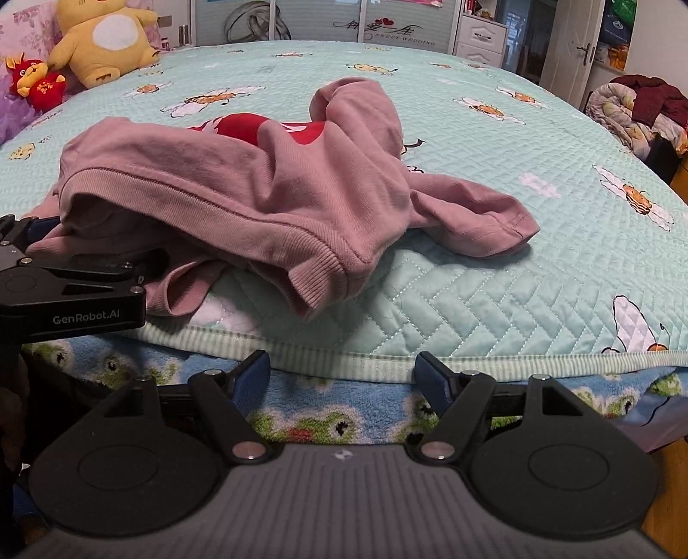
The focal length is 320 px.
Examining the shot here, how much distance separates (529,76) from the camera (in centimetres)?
330.7

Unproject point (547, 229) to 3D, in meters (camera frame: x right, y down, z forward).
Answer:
(0.177, -0.045, 0.241)

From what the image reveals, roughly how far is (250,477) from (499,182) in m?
0.334

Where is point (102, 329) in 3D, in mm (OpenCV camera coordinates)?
(-106, 21, 109)

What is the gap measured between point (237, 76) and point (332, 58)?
342 mm

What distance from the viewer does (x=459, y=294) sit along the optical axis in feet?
0.594

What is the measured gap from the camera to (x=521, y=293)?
7.23 inches

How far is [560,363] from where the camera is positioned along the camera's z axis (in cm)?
15.6

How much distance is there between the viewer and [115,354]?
146mm

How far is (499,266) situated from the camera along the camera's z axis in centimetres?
19.8

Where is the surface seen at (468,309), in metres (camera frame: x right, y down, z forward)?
(0.071, 0.016, 0.176)

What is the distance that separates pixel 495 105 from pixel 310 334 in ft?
2.229

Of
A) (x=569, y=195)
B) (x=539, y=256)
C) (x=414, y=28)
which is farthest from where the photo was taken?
(x=414, y=28)

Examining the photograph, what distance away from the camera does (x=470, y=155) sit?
0.336 meters

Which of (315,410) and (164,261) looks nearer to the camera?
(315,410)

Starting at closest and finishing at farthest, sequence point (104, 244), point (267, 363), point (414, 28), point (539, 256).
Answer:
1. point (267, 363)
2. point (104, 244)
3. point (539, 256)
4. point (414, 28)

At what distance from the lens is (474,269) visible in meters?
0.194

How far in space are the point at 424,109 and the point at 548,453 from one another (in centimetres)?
52.8

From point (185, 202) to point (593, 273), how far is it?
11.65 inches

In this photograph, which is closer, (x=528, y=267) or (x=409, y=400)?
(x=409, y=400)

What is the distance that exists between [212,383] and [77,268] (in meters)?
0.106

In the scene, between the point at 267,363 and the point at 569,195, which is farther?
the point at 569,195

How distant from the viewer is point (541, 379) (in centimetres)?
8.3
